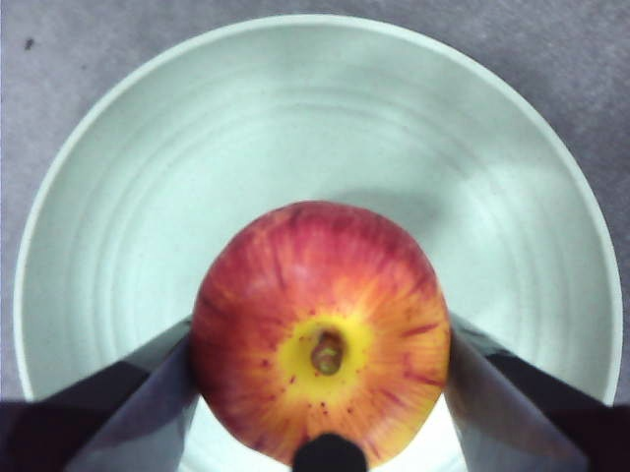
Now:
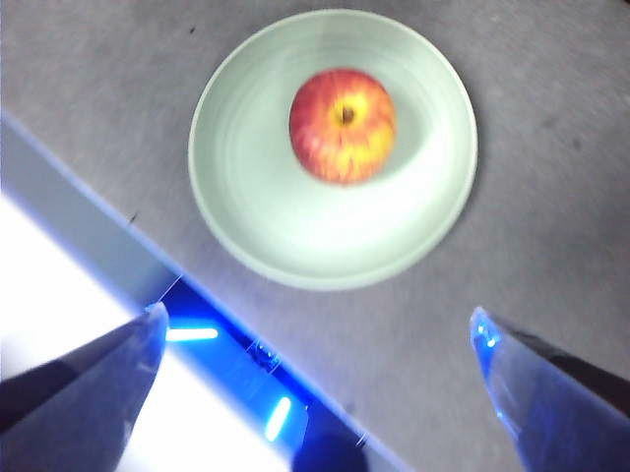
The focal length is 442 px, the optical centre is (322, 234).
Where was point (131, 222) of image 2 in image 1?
out of view
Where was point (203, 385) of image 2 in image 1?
out of view
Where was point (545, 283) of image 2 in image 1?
out of view
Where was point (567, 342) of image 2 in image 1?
out of view
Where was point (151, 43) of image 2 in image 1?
out of view
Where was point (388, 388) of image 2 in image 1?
out of view
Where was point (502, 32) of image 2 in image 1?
out of view
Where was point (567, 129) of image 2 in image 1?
out of view
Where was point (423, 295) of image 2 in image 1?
out of view
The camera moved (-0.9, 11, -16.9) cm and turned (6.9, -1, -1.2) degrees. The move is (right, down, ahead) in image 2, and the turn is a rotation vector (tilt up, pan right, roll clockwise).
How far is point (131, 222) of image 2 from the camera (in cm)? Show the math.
Match in image 1: out of view, so can't triangulate
Depth by eye ≈ 34.6 cm
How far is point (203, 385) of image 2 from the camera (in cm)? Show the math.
Match in image 1: out of view, so can't triangulate
Depth by eye ≈ 32.9 cm
